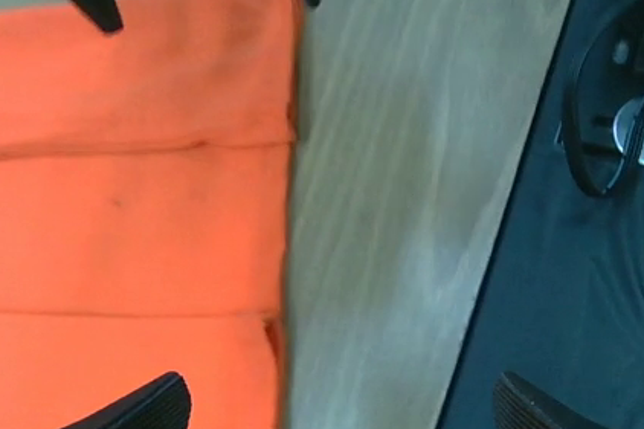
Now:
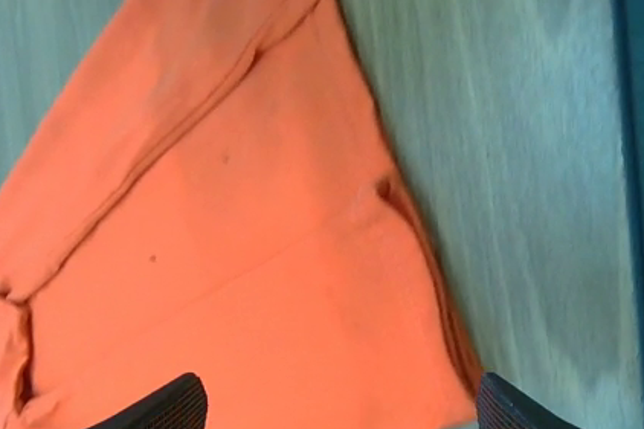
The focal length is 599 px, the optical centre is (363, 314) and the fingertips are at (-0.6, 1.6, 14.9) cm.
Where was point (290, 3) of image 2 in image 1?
[254, 130]
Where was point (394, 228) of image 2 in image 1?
[263, 358]
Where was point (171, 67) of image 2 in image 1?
[107, 95]
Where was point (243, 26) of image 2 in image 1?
[200, 115]
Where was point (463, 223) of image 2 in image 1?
[314, 378]
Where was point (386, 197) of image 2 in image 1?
[268, 331]
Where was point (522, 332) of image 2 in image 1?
out of view
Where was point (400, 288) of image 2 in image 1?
[246, 406]
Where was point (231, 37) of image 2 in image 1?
[182, 114]
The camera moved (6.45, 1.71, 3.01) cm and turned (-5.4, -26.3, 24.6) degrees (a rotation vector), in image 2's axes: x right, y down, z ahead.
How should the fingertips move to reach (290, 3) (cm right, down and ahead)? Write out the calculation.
In image 1: (254, 130)
Lens distortion: small
With the camera's turn undone = (254, 130) rotated by (5.4, 26.3, -24.6) degrees = (444, 73)
Parallax in x = 444 − 290 = 154 px
Pixels from centre = 444 − 363 = 81 px
Depth = (focal length × move right − pixels from centre × move ahead) / parallax = (599 × 6.45 − 81 × 3.01) / 154 = (3863.55 − 243.81) / 154 = 3619.74 / 154 = 23.5 cm
Right of the camera = (x − centre x) × depth / focal length = (290 − 363) × 23.5 / 599 = -2.9 cm
Down from the camera = (y − centre y) × depth / focal length = (3 − 314) × 23.5 / 599 = -12.2 cm
Offset = (right, down, depth) − fingertips = (-2.9, -12.2, 23.5) − (-0.6, 1.6, 14.9) = (-2.3, -13.8, 8.6) cm
Between the fingers? no
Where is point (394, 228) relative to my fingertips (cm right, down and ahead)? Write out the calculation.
In image 1: (263, 358)
Lens distortion: small
With the camera's turn undone = (263, 358) rotated by (5.4, 26.3, -24.6) degrees = (552, 281)
Parallax in x = 552 − 394 = 158 px
Pixels from centre = 552 − 363 = 189 px
Depth = (focal length × move right − pixels from centre × move ahead) / parallax = (599 × 6.45 − 189 × 3.01) / 158 = (3863.55 − 568.89) / 158 = 3294.66 / 158 = 20.9 cm
Right of the camera = (x − centre x) × depth / focal length = (394 − 363) × 20.9 / 599 = 1.1 cm
Down from the camera = (y − centre y) × depth / focal length = (228 − 314) × 20.9 / 599 = -3.0 cm
Offset = (right, down, depth) − fingertips = (1.1, -3.0, 20.9) − (-0.6, 1.6, 14.9) = (1.7, -4.6, 6.0) cm
Between the fingers? no
